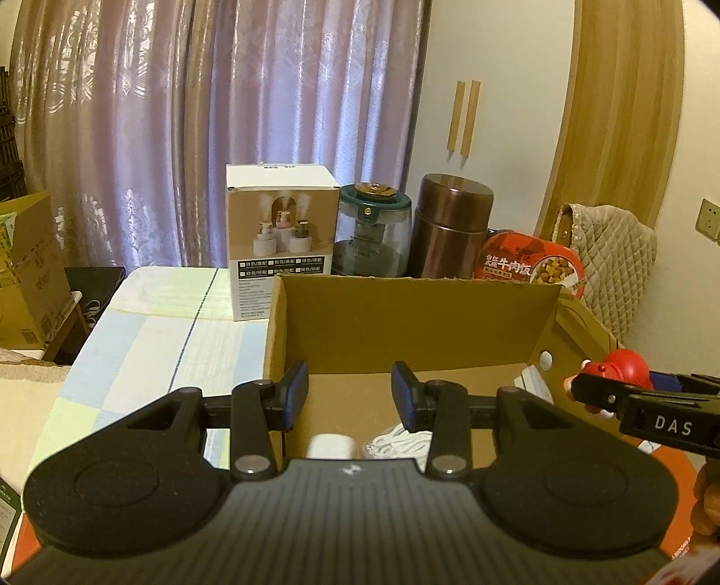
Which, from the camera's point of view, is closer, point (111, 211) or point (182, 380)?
point (182, 380)

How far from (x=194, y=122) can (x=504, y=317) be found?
3.800 ft

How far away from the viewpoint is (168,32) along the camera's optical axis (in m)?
0.840

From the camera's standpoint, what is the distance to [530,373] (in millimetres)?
322

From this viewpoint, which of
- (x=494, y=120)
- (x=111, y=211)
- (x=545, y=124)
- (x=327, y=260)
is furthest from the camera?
(x=111, y=211)

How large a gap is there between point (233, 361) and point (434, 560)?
1.201 feet

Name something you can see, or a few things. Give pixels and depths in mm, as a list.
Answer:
- cardboard box (414, 324): 344 mm
- curtain (203, 135): 1049 mm

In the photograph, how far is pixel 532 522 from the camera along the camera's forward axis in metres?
0.040

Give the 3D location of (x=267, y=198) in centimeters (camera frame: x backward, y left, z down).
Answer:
(-35.5, 9.3, -9.7)

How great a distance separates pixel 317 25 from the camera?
0.951 m

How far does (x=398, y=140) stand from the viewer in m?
1.232

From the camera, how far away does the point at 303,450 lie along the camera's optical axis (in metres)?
0.279

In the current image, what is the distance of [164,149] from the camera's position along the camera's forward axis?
1084 mm

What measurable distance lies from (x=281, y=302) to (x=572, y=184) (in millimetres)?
607

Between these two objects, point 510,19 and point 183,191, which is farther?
point 183,191

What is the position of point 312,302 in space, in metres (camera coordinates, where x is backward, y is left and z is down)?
(-0.312, 0.037, 0.015)

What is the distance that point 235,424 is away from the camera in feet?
0.248

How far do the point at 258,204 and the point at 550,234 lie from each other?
22.29 inches
